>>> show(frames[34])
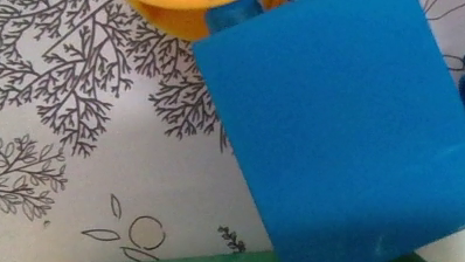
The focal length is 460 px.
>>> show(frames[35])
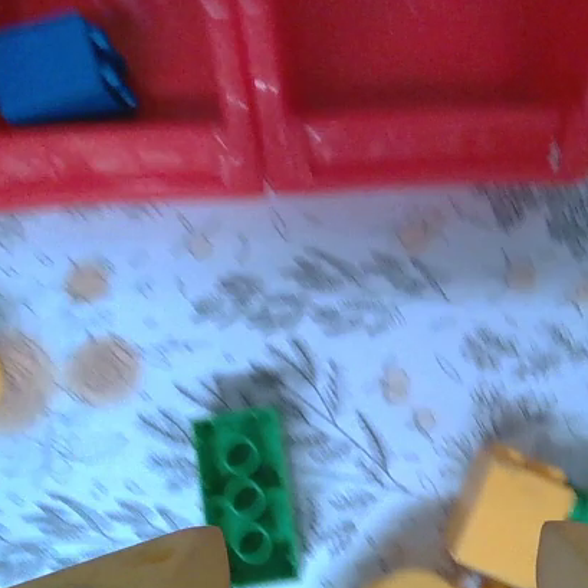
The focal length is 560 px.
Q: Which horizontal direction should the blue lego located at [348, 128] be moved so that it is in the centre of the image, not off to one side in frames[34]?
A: Left
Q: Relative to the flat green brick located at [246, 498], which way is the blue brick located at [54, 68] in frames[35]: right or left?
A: Left
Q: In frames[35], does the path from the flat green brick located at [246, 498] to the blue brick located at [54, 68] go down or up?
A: Up
